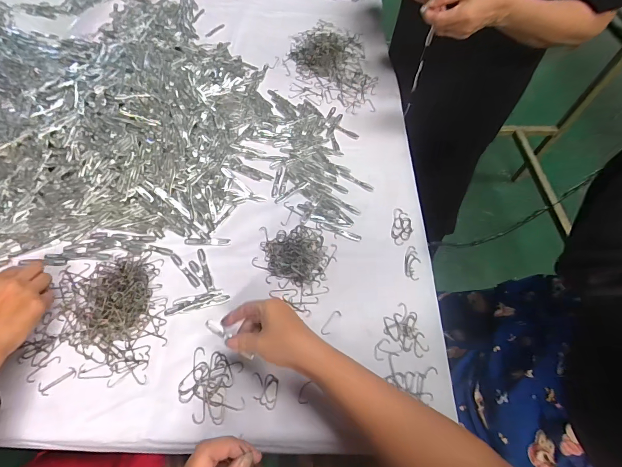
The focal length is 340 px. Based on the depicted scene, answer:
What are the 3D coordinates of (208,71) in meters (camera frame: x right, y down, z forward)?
(-0.212, -0.333, 0.704)

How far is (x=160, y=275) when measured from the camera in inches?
19.93

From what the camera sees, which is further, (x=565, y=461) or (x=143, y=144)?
(x=143, y=144)

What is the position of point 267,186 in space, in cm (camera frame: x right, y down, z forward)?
(-7.7, -8.4, 60.7)

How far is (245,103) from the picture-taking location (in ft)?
2.307

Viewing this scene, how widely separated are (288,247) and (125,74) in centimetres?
43.7

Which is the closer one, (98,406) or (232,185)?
(98,406)

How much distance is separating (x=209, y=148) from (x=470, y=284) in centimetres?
137.5

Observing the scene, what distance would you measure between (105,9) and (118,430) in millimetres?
955

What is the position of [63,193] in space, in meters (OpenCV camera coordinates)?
(-0.391, -0.064, 0.540)

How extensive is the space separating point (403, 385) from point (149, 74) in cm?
67.1

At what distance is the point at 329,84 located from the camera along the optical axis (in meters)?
0.761

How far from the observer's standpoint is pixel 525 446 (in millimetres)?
483

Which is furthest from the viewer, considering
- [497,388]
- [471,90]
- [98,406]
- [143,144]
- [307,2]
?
[471,90]

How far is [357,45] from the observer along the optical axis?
0.848 metres

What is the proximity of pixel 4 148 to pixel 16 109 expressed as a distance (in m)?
0.101

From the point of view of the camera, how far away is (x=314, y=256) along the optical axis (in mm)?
529

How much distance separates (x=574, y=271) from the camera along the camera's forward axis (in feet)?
1.217

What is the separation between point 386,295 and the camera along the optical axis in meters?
0.507

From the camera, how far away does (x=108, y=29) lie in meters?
0.805

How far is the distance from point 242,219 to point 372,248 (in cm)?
21.8

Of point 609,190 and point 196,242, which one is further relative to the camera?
point 196,242

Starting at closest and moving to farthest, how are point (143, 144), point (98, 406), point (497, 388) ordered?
1. point (98, 406)
2. point (497, 388)
3. point (143, 144)
